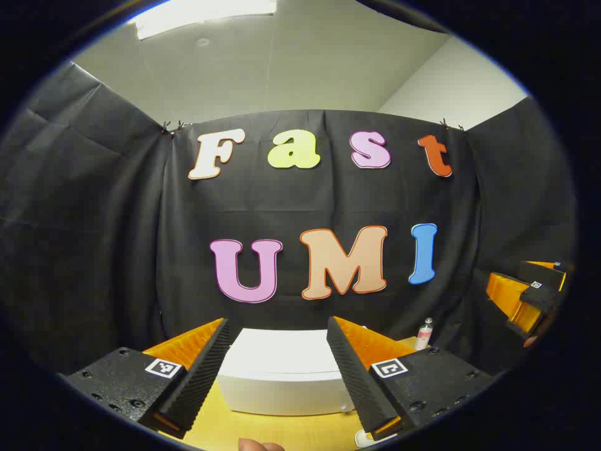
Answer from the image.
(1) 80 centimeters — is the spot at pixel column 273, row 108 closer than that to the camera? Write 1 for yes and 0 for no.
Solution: 0
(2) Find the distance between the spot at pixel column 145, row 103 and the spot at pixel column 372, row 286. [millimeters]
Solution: 2702 millimeters
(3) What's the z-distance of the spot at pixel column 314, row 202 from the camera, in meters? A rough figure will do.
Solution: 0.77 meters
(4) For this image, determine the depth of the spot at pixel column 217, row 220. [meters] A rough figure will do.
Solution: 0.76 meters
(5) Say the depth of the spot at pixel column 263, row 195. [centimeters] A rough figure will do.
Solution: 78 centimeters
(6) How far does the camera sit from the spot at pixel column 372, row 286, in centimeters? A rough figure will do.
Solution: 70 centimeters
